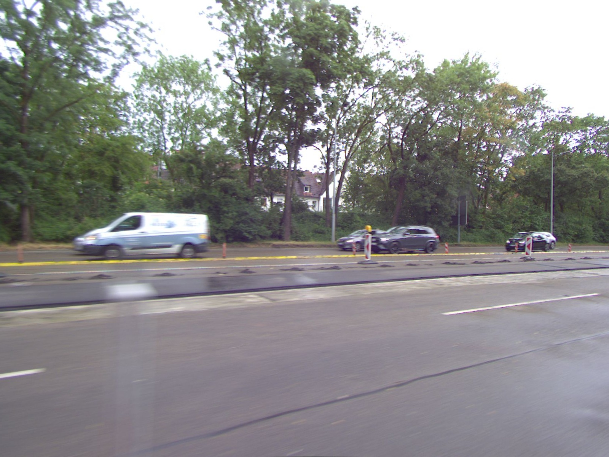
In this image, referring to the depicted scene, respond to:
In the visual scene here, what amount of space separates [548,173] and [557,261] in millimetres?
28773

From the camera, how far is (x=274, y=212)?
28.1 m

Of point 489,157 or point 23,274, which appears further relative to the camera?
point 489,157

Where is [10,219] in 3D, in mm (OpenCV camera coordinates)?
(-16809, -491, 21998)

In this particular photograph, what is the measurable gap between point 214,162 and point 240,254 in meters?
9.35

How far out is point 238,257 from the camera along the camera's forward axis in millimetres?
16759

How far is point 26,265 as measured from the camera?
1256 centimetres

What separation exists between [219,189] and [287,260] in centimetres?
1116

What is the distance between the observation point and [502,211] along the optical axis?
39.4 m

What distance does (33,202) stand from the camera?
71.6 ft

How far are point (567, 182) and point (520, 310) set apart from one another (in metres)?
43.8

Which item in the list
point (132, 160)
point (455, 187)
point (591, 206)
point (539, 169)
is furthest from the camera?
point (591, 206)

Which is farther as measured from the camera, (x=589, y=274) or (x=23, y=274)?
(x=589, y=274)

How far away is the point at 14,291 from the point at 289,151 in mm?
19324

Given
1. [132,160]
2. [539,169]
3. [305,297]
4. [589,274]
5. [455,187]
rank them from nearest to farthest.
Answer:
1. [305,297]
2. [589,274]
3. [132,160]
4. [455,187]
5. [539,169]

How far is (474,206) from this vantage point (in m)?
38.6

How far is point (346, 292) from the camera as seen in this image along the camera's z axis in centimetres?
875

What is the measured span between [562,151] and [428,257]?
36006 millimetres

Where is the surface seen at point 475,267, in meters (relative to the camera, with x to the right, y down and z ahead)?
(6.53, 1.44, 14.10)

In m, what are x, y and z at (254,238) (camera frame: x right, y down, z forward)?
(-3.46, 0.67, 26.16)

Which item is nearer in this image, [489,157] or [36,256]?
[36,256]

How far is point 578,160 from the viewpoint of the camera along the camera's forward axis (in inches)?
1708

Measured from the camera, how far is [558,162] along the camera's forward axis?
136 ft
